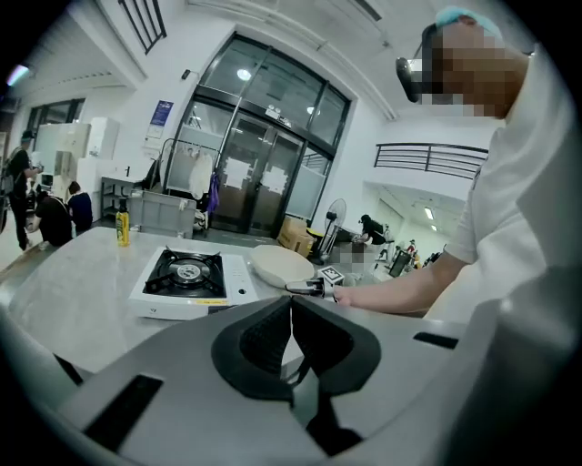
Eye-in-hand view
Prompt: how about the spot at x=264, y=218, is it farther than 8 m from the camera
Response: No

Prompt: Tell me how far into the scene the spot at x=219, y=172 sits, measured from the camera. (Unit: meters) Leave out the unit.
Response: 2.387

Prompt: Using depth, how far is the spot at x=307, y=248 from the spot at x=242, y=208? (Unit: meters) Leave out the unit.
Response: 1.629

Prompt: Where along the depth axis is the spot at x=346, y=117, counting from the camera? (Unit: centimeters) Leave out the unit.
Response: 297.6

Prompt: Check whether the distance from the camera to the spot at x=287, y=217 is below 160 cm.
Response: No

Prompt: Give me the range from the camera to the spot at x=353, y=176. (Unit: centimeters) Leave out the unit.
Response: 338.9

